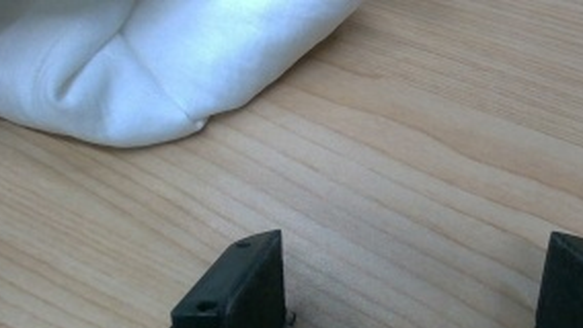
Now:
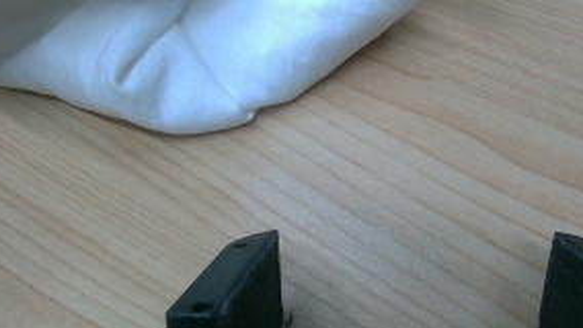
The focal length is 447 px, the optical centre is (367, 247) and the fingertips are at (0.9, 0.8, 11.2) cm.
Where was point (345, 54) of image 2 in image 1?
[294, 57]
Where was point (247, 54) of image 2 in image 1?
[191, 62]
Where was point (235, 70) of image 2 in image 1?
[180, 79]
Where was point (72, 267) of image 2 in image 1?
[22, 289]
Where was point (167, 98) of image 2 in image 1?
[111, 111]
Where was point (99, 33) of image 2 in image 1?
[35, 49]
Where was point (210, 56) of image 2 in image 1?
[154, 66]
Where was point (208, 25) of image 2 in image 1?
[151, 36]
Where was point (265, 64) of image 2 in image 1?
[211, 71]
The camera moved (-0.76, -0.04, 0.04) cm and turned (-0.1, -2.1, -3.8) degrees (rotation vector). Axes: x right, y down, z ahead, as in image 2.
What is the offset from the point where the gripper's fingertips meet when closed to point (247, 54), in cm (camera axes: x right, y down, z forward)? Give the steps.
Same point in image 1: (191, 62)
Lens distortion: small
Corrected for the turn = (191, 62) rotated by (0.1, 2.1, 3.8) degrees = (222, 53)
Parallax in x = 222 - 247 = -25 px
Pixels from centre = 222 - 367 = -145 px
Depth = (focal length * move right - pixels from centre * move ahead) / parallax = (447 * (-0.76) - (-145) * 0.04) / (-25) = (-339.72 - (-5.8)) / (-25) = -333.92 / (-25) = 13.4 cm
Right of the camera = (x - centre x) * depth / focal length = (247 - 367) * 13.4 / 447 = -3.6 cm
Down from the camera = (y - centre y) * depth / focal length = (54 - 247) * 13.4 / 447 = -5.8 cm
Offset = (right, down, depth) - fingertips = (-3.6, -5.8, 13.4) - (0.9, 0.8, 11.2) = (-4.5, -6.6, 2.2) cm
Between the fingers? no
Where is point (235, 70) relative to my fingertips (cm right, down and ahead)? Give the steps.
Same point in image 1: (180, 79)
Lens distortion: small
Corrected for the turn = (180, 79) rotated by (0.1, 2.1, 3.8) degrees = (210, 69)
Parallax in x = 210 - 235 = -25 px
Pixels from centre = 210 - 367 = -157 px
Depth = (focal length * move right - pixels from centre * move ahead) / parallax = (447 * (-0.76) - (-157) * 0.04) / (-25) = (-339.72 - (-6.28)) / (-25) = -333.44 / (-25) = 13.3 cm
Right of the camera = (x - centre x) * depth / focal length = (235 - 367) * 13.3 / 447 = -3.9 cm
Down from the camera = (y - centre y) * depth / focal length = (70 - 247) * 13.3 / 447 = -5.3 cm
Offset = (right, down, depth) - fingertips = (-3.9, -5.3, 13.3) - (0.9, 0.8, 11.2) = (-4.8, -6.1, 2.1) cm
Between the fingers? no
